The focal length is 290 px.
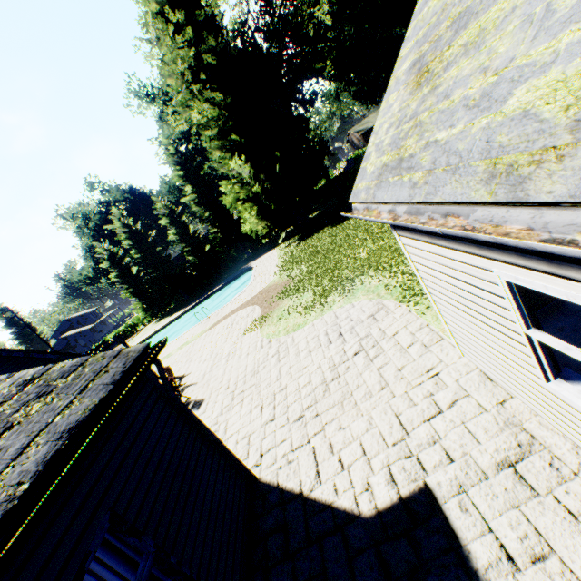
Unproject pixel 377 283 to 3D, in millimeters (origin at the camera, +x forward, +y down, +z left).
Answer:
(9938, -233, -2966)

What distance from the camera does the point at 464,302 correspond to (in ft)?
12.7

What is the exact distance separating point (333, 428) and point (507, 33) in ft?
19.5

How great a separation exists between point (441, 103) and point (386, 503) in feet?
16.4

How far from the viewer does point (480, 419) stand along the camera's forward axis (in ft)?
14.1

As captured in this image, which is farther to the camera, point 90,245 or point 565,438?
point 90,245

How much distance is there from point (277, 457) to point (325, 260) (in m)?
11.0

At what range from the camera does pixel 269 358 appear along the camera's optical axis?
10.1m

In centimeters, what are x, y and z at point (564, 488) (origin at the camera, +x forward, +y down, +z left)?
(318, 217, -300)

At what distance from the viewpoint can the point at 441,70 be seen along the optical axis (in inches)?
118

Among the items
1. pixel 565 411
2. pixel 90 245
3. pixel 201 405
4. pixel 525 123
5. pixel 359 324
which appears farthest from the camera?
pixel 90 245

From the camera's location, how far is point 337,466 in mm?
5047

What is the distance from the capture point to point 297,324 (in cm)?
1105

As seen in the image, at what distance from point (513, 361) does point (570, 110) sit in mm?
3089

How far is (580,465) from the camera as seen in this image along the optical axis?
10.7ft

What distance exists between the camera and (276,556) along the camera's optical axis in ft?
14.4

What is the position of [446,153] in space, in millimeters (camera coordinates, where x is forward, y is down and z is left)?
(2504, -1178, -1342)

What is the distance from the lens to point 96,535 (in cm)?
300

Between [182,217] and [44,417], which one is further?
[182,217]

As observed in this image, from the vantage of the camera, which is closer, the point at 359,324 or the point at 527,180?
the point at 527,180

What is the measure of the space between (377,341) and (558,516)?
174 inches

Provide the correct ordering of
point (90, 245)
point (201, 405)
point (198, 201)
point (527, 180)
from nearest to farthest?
point (527, 180) < point (201, 405) < point (198, 201) < point (90, 245)

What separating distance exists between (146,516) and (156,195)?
60.6 m
